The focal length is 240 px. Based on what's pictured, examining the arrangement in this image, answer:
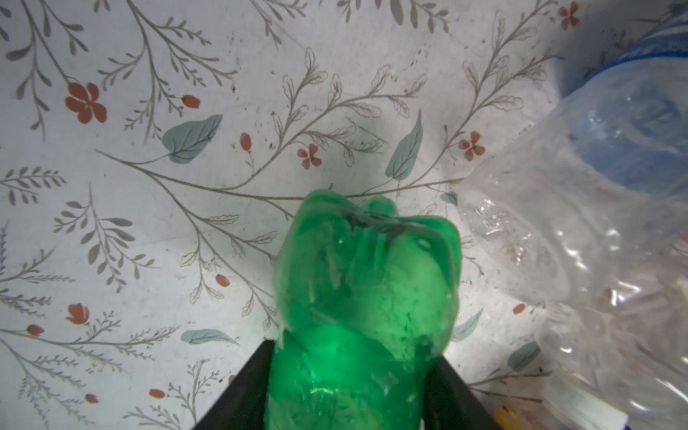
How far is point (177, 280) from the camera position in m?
0.14

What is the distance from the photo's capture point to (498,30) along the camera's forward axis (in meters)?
0.12

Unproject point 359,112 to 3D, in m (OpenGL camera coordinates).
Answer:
(0.008, 0.050, -0.126)

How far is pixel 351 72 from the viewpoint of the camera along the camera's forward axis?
122mm

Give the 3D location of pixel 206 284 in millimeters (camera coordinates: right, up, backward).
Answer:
(-77, -36, -136)

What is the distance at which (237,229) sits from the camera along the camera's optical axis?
13.2cm

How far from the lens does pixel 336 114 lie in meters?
0.12

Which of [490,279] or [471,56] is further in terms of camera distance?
[490,279]

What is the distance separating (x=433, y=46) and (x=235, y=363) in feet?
0.65

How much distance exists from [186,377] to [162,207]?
0.10 meters

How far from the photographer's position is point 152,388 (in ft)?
0.47

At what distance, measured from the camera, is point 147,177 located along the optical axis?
125mm

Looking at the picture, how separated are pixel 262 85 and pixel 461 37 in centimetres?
10.3

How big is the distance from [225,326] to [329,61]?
148 millimetres

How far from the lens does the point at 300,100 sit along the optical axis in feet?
0.40

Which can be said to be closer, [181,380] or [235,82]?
[235,82]

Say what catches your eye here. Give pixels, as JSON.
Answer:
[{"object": "green bottle", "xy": [366, 278]}]
